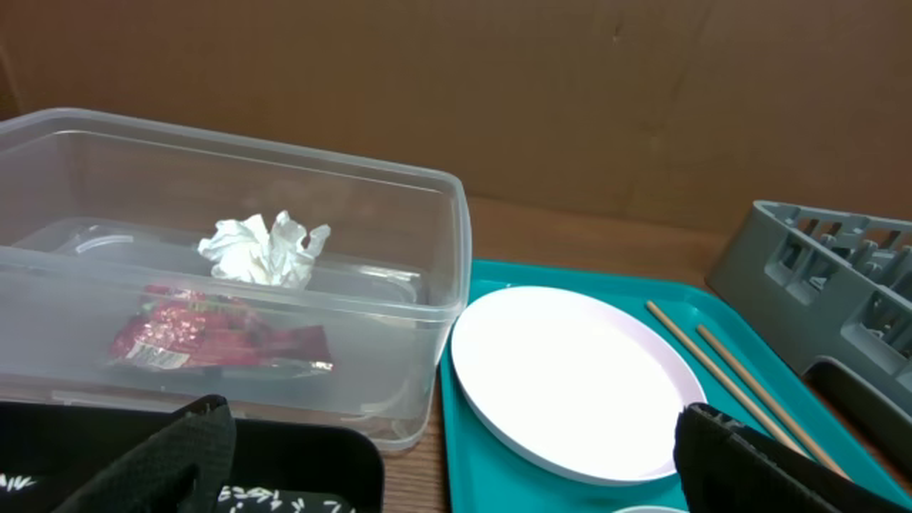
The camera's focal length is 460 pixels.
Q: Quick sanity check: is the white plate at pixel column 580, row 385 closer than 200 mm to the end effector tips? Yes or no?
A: No
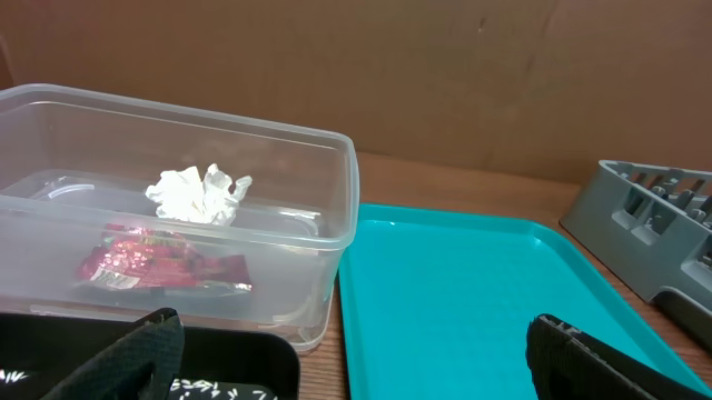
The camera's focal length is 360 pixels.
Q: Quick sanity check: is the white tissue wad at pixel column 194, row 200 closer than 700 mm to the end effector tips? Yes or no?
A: Yes
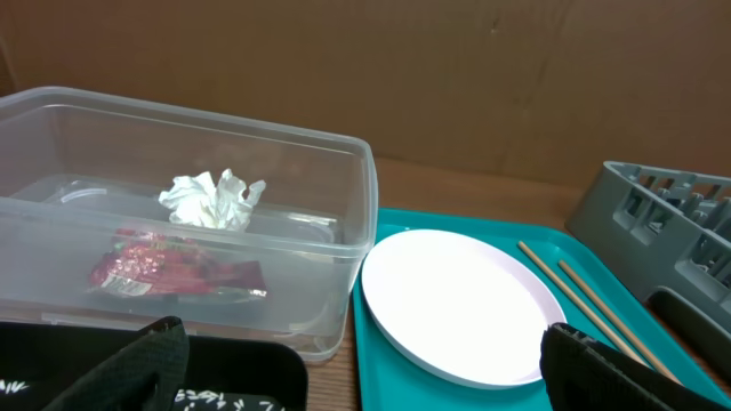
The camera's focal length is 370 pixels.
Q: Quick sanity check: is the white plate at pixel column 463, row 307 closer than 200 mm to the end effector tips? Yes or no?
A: No
